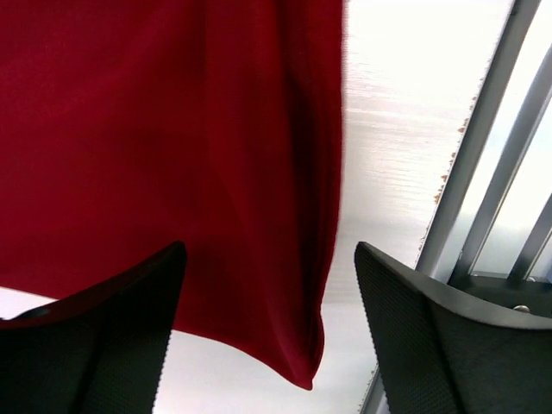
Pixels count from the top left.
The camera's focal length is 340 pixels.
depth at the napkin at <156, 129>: 13 cm
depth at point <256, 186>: 14 cm
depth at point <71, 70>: 12 cm
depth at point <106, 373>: 8 cm
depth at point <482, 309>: 8 cm
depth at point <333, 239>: 16 cm
